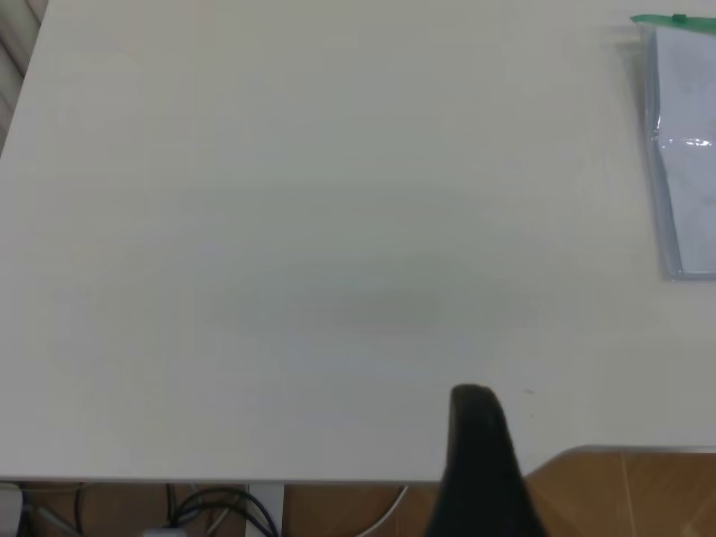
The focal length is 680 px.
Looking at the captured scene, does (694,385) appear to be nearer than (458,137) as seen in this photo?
Yes

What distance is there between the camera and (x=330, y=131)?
1.882 feet

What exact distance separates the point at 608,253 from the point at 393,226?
0.163m

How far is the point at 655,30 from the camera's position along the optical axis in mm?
566

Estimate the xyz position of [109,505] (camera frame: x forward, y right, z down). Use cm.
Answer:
(120.1, -44.5, 39.7)

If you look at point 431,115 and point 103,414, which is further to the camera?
point 431,115

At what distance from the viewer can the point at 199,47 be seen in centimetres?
61.6

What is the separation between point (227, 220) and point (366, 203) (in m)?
0.110

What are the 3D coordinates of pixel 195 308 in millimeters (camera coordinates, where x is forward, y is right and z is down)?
(504, -125, 23)

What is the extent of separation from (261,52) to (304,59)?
0.132 feet

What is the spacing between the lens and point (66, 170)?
56.1cm

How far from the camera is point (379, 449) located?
456 millimetres

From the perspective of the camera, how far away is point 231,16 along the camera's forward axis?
632 millimetres

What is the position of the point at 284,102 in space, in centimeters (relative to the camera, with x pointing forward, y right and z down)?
(58.8, -6.9, -15.0)

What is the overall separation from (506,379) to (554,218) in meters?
0.139

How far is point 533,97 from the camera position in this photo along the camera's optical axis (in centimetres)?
58.6

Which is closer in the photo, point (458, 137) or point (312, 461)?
point (312, 461)

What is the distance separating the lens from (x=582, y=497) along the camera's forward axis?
1233 millimetres

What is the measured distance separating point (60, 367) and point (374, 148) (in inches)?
11.42

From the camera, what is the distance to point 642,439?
45.4 cm

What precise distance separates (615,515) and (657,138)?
875 mm
